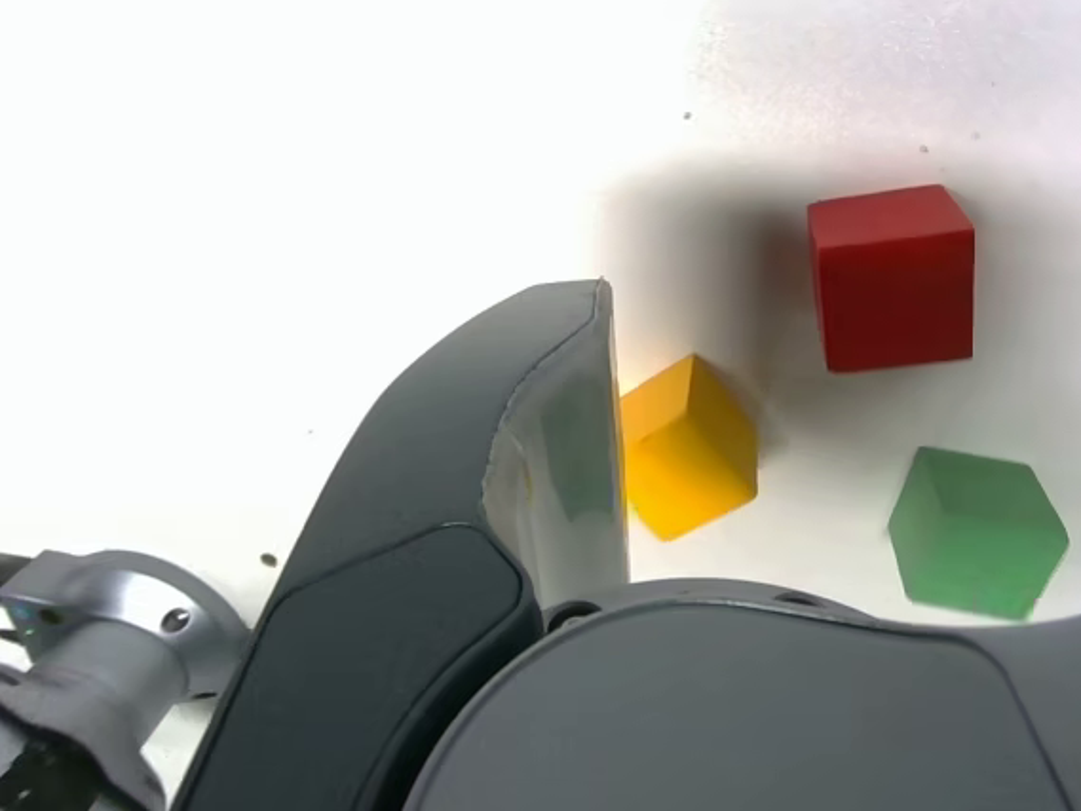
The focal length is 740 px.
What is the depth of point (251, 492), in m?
0.339
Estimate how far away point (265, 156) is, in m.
0.254
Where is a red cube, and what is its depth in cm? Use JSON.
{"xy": [893, 276], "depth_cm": 19.9}
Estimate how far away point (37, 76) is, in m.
0.253
